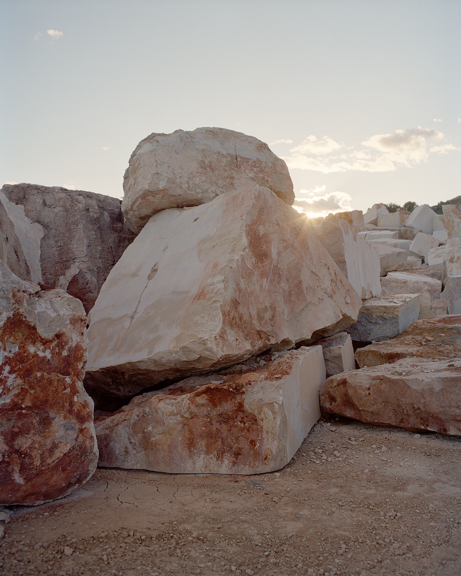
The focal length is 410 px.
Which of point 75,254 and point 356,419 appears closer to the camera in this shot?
point 356,419

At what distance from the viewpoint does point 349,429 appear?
7.33 ft

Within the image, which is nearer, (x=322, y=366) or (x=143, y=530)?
(x=143, y=530)

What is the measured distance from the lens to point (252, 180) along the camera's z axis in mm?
3219

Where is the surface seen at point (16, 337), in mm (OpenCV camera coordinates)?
(-767, 177, 1486)

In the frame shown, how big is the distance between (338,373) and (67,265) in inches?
85.5

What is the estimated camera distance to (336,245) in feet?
11.1

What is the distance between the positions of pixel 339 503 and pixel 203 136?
2595 millimetres

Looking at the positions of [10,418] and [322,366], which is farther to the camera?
[322,366]

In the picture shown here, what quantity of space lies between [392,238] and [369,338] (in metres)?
8.08

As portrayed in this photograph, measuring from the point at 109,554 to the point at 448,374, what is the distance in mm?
1635

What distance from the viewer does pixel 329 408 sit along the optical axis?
7.70ft

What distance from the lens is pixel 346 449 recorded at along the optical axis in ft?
6.59

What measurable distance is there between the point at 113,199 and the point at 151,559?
3.08m

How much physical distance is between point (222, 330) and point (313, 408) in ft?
2.56

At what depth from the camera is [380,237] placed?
1083 centimetres

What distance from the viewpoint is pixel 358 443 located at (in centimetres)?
206

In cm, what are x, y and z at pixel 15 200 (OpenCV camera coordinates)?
(-169, -69, 326)

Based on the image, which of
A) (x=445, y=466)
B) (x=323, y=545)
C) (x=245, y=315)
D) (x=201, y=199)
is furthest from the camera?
(x=201, y=199)

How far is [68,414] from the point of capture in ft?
5.27

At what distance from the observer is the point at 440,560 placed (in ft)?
3.77

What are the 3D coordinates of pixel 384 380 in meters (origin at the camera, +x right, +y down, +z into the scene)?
(0.79, 0.47, 2.12)

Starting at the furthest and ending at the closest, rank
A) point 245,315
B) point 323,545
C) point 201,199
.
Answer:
1. point 201,199
2. point 245,315
3. point 323,545
